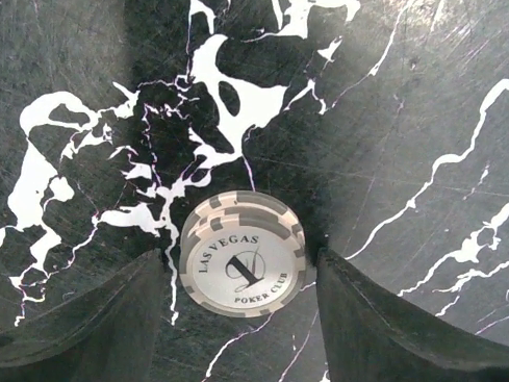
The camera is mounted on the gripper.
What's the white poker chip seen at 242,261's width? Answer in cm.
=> 3.6
